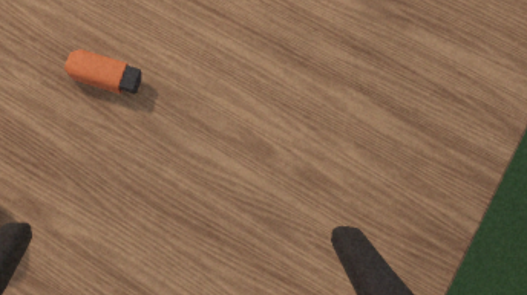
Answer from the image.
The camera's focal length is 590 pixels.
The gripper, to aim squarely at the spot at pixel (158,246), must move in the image down.
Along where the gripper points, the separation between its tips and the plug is 279 millimetres.
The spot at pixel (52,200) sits 284 millimetres from the gripper's fingertips.
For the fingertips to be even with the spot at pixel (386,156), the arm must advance 256 millimetres.
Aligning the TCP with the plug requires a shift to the left.
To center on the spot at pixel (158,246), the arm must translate left.
